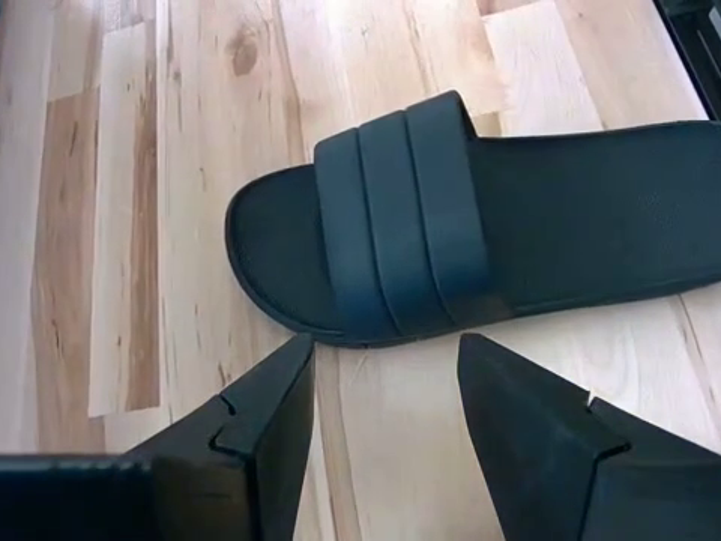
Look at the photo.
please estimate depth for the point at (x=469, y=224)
Around 20.1 centimetres.
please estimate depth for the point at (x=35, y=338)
Around 28.8 centimetres.
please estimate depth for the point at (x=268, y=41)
Around 33.0 centimetres.
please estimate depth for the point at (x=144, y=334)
Around 27.6 centimetres.
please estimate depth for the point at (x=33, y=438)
Around 26.8 centimetres.
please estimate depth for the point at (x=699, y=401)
Around 21.8 centimetres.
